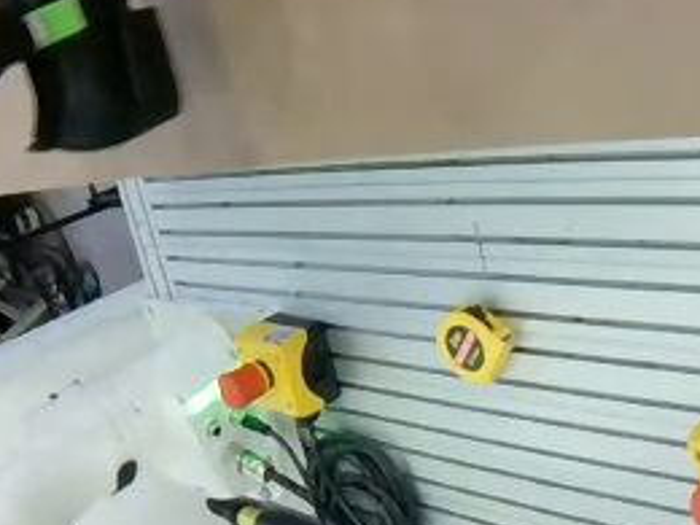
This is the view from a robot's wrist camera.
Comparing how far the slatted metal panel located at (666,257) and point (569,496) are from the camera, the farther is point (569,496).
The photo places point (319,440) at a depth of 96.8 cm.
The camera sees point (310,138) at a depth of 61.2 cm.
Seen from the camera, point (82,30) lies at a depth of 58.5 cm.
